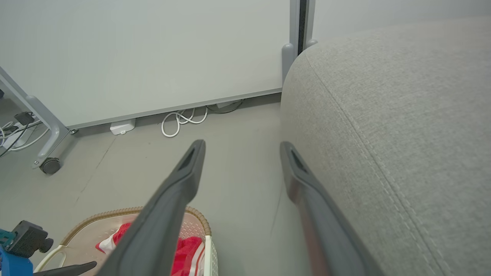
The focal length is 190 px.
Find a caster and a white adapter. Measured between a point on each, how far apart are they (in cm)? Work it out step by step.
Caster: pixel (50, 165), depth ≈ 67.7 cm
White adapter: pixel (122, 126), depth ≈ 79.7 cm
Offset in the image plane ≈ 26.4 cm
Depth offset = 79.7 − 67.7 = 12.0 cm
Distance = √(offset in the image plane² + depth offset²) = √(26.4² + 12.0²) = 29.0 cm
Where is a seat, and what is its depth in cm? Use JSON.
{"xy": [403, 134], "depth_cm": 15.8}
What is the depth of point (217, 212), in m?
0.50
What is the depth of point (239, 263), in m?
0.41
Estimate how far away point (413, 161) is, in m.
0.14
